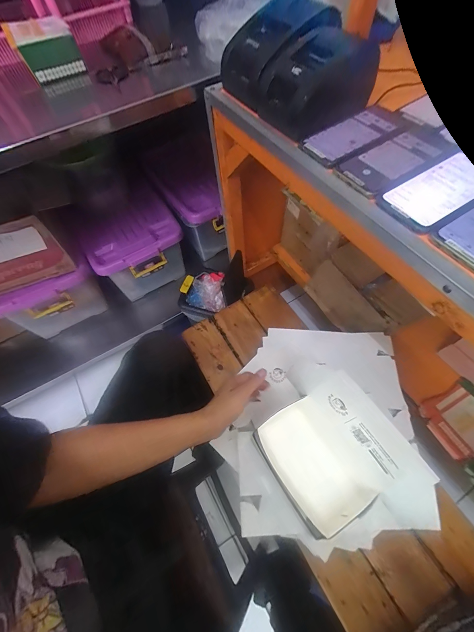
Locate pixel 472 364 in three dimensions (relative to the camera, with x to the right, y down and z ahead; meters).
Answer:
(0.646, 0.133, 0.739)

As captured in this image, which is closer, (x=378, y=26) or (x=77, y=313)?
(x=378, y=26)

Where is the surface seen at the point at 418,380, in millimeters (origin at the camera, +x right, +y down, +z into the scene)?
(519, 183, 770)

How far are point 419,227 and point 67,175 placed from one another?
1.040 m

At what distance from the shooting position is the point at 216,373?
26.10 inches

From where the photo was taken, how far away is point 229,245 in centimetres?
86.3

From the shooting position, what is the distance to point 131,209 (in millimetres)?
1111

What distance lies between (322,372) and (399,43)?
703 millimetres

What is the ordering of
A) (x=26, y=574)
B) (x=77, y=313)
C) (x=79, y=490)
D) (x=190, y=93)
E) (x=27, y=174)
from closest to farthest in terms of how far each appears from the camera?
(x=26, y=574) < (x=79, y=490) < (x=190, y=93) < (x=27, y=174) < (x=77, y=313)

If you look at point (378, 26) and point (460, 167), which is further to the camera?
point (378, 26)

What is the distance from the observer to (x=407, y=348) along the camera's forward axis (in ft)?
2.675

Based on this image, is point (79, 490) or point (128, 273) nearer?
point (79, 490)

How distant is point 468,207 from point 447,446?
0.636m

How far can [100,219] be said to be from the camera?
1117 mm

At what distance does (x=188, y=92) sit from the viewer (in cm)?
58.4

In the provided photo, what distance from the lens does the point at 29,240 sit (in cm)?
78.7

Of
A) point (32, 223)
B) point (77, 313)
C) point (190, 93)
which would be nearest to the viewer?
point (190, 93)

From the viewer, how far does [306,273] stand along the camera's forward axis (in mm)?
983

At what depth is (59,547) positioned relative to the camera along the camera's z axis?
1.091 ft

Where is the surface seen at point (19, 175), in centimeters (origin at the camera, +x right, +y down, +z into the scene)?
(-68.3, -44.0, 84.6)

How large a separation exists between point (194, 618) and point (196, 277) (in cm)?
81.3

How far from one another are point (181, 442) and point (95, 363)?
869mm

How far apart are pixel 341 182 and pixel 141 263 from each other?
81.9 centimetres
